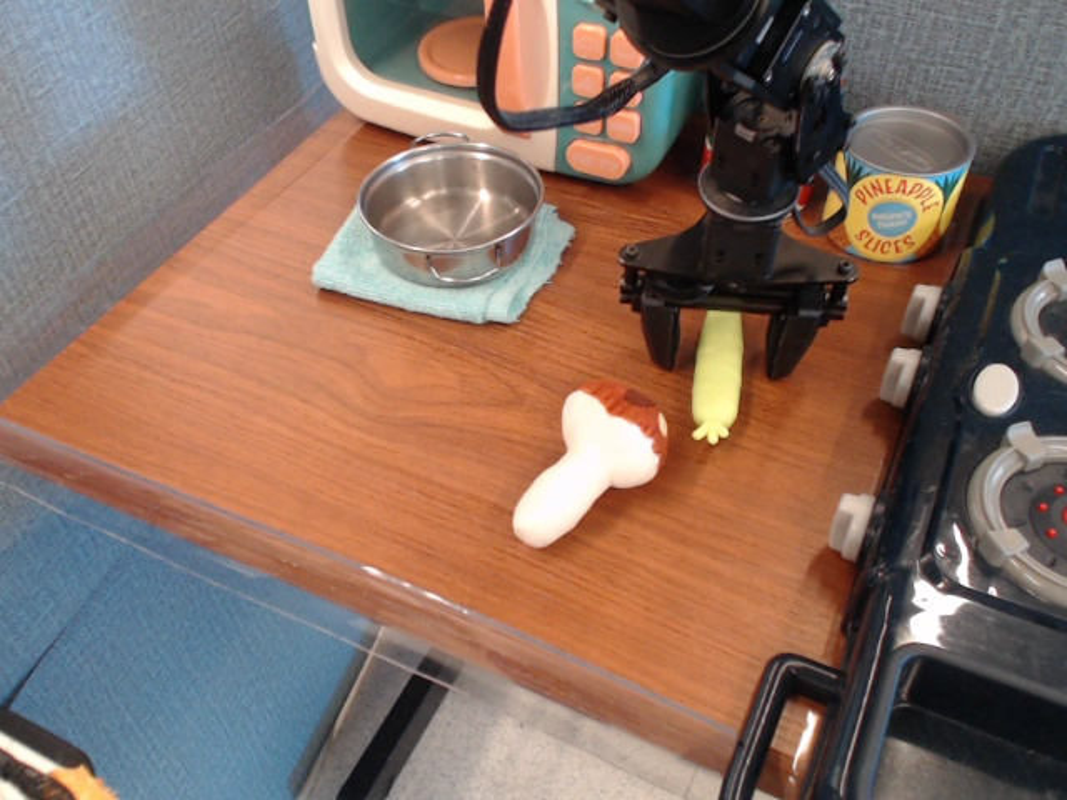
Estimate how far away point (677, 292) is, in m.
0.460
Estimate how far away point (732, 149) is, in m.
0.388
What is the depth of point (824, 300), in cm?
45.4
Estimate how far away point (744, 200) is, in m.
0.402
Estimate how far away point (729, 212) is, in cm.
40.0
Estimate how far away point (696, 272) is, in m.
0.443
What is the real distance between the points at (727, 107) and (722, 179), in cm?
2.9
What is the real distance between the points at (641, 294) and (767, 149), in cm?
10.7
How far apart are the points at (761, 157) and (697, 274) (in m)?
0.073
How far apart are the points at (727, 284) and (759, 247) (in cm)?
2.4
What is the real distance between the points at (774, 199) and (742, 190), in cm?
1.3
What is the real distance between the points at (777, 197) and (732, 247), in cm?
3.2
